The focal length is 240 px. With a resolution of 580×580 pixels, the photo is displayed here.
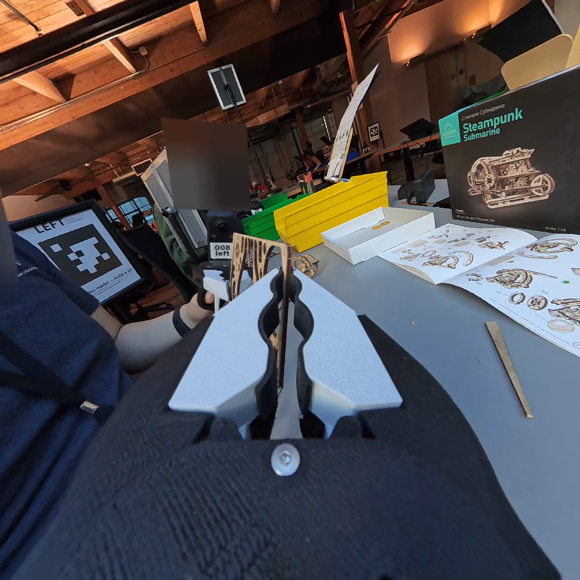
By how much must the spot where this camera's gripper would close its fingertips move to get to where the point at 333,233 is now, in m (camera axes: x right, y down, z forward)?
(0.112, -0.130, 0.460)

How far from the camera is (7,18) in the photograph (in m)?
2.706

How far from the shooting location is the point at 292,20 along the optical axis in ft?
13.245

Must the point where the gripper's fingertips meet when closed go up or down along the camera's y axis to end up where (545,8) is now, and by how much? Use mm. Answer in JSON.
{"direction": "up", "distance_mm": 1372}

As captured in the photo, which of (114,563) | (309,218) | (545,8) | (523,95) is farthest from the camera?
(545,8)

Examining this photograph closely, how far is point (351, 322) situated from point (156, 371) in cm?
6.8

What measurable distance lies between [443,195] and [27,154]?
6.398 meters

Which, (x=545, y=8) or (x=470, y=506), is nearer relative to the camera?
(x=470, y=506)

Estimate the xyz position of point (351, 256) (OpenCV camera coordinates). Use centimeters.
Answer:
(11.3, -6.1, 44.5)

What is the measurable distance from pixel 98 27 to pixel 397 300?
14.582ft

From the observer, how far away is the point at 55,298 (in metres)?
0.311

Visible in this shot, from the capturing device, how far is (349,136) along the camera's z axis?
1.073m

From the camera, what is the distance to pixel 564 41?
1265mm

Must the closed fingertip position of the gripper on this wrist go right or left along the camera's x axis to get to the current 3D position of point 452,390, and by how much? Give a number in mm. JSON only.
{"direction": "right", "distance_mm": 128}

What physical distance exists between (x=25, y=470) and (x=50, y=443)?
0.023m

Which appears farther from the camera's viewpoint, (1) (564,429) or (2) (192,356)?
(1) (564,429)

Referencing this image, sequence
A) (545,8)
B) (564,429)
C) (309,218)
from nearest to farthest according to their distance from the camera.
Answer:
1. (564,429)
2. (309,218)
3. (545,8)

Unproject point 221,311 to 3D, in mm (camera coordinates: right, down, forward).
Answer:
(-27, 9, 97)

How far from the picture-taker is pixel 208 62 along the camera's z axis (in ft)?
13.428

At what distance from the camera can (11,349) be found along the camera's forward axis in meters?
0.234

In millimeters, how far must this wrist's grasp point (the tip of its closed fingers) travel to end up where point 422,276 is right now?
257

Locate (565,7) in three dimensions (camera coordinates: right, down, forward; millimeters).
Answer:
(3552, -3646, 3143)

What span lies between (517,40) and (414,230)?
1.920m

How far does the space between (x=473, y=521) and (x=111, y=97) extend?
6.040 m

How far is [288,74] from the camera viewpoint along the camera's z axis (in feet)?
14.274

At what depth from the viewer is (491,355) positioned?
0.202 meters

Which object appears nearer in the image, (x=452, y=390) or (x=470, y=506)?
(x=470, y=506)
